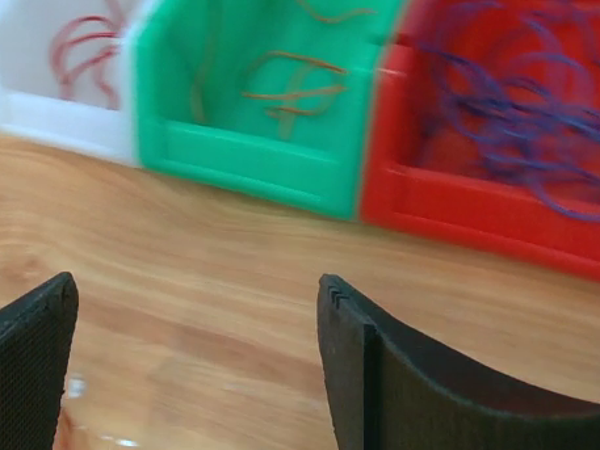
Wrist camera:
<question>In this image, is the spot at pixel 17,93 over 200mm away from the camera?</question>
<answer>Yes</answer>
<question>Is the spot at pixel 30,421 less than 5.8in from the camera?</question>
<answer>Yes</answer>
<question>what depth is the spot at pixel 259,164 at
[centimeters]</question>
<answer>26.5</answer>
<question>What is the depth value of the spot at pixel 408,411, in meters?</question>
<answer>0.082</answer>
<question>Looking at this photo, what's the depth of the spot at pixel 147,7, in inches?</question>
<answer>10.9</answer>
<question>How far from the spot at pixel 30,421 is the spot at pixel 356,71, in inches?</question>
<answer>7.0</answer>
